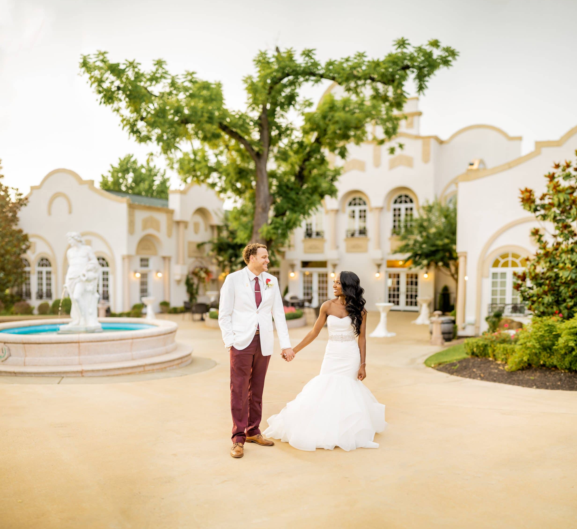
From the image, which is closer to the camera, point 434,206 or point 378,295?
point 434,206

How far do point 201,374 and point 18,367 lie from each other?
9.91 feet

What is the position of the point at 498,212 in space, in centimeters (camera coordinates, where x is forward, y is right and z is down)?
(1611, 666, -166)

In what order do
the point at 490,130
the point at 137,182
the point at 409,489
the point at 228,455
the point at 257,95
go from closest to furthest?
the point at 409,489 → the point at 228,455 → the point at 257,95 → the point at 490,130 → the point at 137,182

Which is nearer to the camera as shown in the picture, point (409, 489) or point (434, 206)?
point (409, 489)

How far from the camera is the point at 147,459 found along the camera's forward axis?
180 inches

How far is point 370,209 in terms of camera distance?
26011 millimetres

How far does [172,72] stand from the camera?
14.2 m

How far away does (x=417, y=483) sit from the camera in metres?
4.06

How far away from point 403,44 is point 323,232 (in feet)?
45.7

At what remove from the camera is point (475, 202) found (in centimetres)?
1644

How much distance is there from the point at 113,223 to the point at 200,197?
16.9ft

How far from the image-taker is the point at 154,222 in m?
24.3

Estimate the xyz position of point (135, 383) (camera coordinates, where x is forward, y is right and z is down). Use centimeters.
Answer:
(806, -242, 189)

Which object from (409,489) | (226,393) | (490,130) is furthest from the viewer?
(490,130)

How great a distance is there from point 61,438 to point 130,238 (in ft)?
61.6

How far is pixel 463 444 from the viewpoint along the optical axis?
5034 mm

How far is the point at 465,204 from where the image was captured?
54.4 feet

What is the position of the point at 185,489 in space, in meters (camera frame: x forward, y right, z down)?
(3.92, -0.79, 1.73)

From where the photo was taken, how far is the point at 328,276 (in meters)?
27.7

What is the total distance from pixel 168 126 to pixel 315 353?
296 inches

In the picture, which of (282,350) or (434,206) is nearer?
(282,350)

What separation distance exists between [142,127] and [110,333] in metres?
7.71
